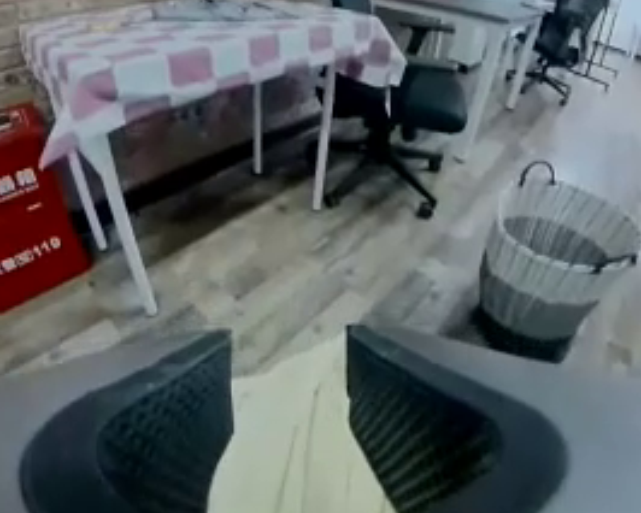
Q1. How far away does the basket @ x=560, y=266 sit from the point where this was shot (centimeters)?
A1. 71.6 centimeters

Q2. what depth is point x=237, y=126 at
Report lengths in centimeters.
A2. 143.1 centimeters

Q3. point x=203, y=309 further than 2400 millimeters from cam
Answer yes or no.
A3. No

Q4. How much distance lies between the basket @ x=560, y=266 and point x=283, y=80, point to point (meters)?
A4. 1.282 meters

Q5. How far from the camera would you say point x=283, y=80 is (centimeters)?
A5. 146.0 centimeters

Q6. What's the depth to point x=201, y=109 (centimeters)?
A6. 123.7 centimeters

